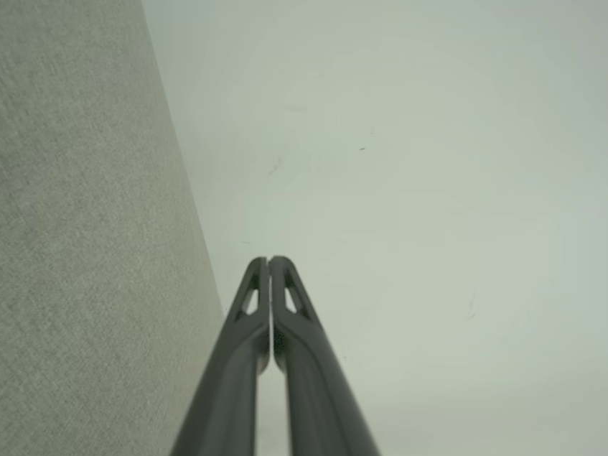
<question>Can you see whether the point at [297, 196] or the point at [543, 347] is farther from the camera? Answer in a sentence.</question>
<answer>The point at [543, 347] lies farther out.</answer>
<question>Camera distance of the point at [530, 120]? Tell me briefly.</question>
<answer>Roughly 665 mm.</answer>
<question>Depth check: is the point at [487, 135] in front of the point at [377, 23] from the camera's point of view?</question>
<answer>no</answer>
